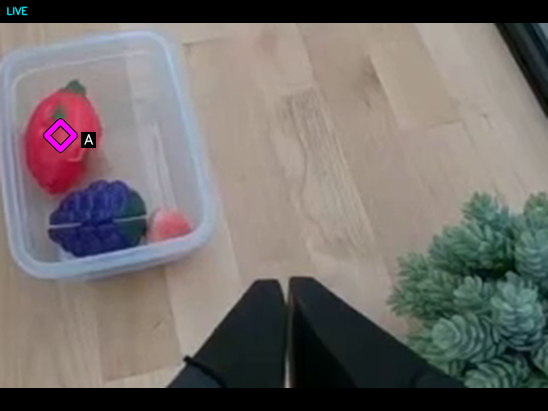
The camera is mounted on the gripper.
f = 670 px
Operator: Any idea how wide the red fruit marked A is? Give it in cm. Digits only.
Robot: 4.6
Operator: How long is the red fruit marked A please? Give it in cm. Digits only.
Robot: 7.1
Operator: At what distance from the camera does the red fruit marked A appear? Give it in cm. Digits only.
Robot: 42.5
